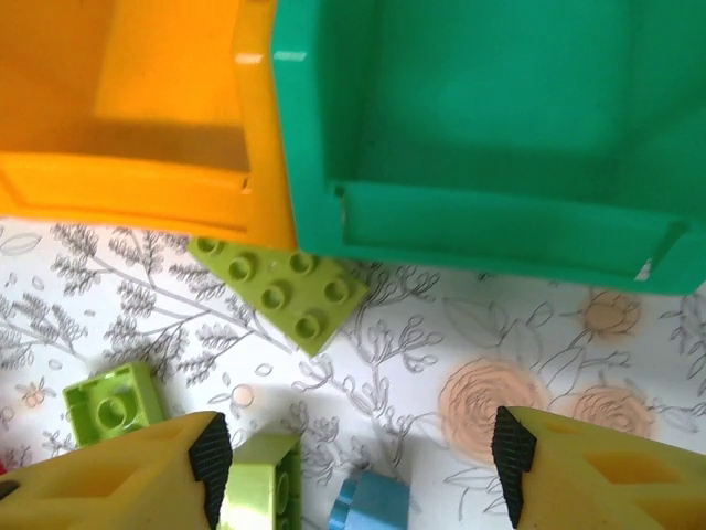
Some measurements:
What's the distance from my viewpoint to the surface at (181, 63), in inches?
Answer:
The camera is 7.3 inches from the surface at (181, 63).
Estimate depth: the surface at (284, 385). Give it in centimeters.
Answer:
It's about 17.1 centimeters away.
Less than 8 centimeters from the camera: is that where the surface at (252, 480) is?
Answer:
No.
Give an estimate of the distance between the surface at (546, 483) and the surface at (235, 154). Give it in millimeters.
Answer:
The distance is about 158 millimeters.
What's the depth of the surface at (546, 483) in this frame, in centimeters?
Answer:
Close to 7.0 centimeters.
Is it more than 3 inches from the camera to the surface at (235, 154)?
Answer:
Yes.
